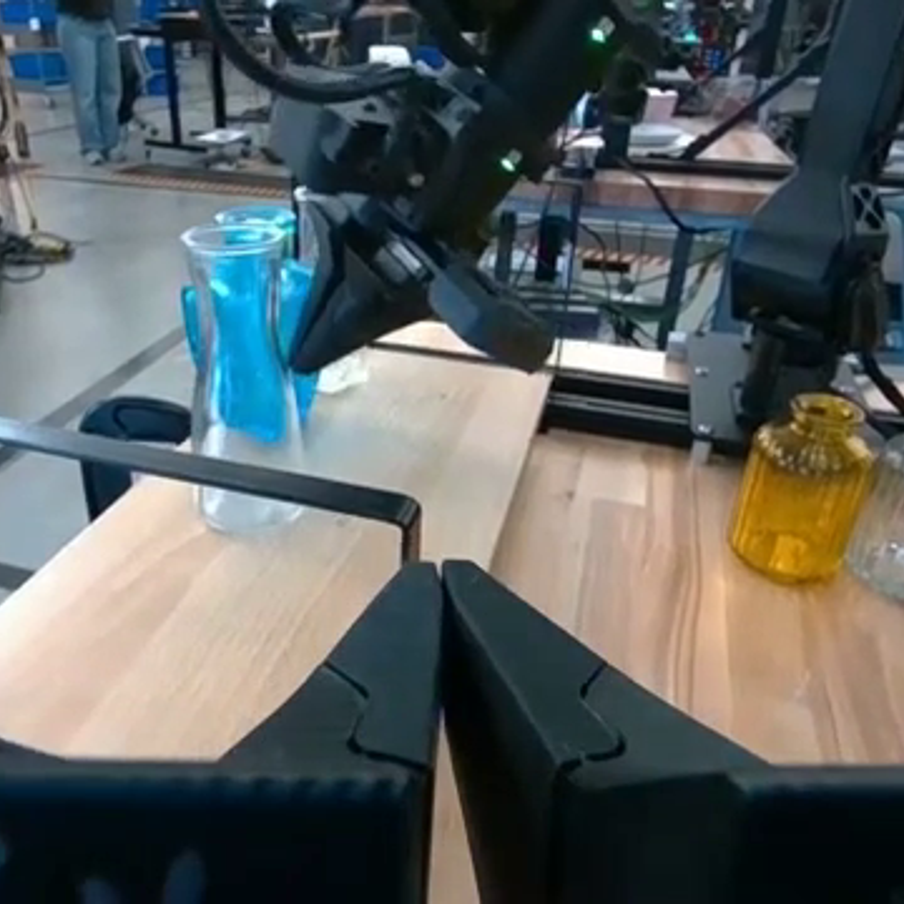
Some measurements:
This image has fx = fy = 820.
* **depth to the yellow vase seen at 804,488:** 43.1cm
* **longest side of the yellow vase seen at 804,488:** 10.3cm
